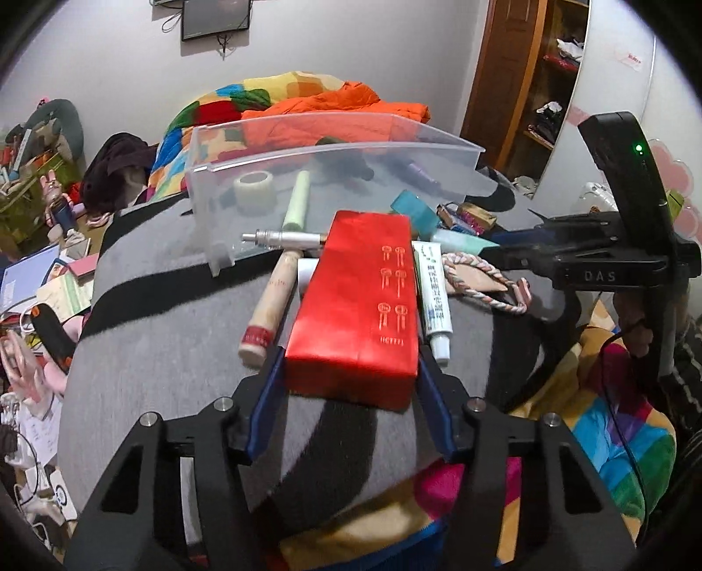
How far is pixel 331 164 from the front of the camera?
0.536ft

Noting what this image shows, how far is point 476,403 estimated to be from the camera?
7.2 centimetres

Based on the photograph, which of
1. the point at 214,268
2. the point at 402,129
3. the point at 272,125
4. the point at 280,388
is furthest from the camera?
the point at 402,129

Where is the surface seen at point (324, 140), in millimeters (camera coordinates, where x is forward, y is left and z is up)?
(294, 32, 173)

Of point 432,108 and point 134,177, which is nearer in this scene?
point 134,177

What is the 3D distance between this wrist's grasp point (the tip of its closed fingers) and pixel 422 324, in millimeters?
46

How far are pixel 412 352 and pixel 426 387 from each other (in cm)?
1.8

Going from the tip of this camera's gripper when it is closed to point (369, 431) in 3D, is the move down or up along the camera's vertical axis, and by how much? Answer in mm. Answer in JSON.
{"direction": "down", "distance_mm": 31}

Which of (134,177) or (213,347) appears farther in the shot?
(134,177)

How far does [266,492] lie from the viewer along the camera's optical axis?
0.081 m

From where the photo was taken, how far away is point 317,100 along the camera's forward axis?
58.8 cm

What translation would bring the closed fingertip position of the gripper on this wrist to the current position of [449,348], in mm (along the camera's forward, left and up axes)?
(1, -51, 1)

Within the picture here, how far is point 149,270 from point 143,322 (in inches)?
1.99

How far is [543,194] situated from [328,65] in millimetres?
1563

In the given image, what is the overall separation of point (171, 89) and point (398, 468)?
6.203ft

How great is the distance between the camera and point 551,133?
1040 millimetres

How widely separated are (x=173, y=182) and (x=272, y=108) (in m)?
0.346

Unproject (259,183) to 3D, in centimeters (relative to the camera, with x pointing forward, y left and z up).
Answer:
(14.9, 5.5, 6.0)

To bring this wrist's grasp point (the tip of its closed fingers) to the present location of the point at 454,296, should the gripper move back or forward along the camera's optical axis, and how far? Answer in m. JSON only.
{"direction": "forward", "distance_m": 0.040}

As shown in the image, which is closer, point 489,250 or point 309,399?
point 309,399

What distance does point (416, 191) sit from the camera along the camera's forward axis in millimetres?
219

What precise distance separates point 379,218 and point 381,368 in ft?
0.362

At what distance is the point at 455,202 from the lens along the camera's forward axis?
25.7cm

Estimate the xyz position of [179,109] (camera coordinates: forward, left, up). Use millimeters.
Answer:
(1141, 1056, 1071)

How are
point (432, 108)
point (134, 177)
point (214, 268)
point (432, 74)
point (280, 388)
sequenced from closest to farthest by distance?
point (280, 388) → point (214, 268) → point (134, 177) → point (432, 74) → point (432, 108)

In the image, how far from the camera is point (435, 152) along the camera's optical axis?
19.7 cm

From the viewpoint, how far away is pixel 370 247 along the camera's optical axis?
156 mm
